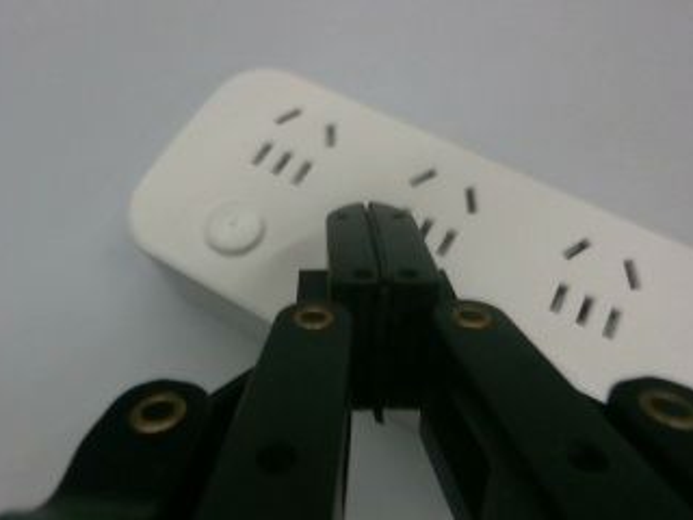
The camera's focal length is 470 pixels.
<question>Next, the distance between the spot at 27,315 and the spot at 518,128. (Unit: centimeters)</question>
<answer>16.9 cm</answer>
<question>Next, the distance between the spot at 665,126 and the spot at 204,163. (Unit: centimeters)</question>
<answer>15.7 cm</answer>
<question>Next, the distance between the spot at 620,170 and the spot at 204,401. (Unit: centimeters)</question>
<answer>15.6 cm</answer>
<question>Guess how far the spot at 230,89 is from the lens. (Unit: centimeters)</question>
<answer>13.0 cm</answer>
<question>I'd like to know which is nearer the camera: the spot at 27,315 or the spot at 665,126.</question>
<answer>the spot at 27,315</answer>
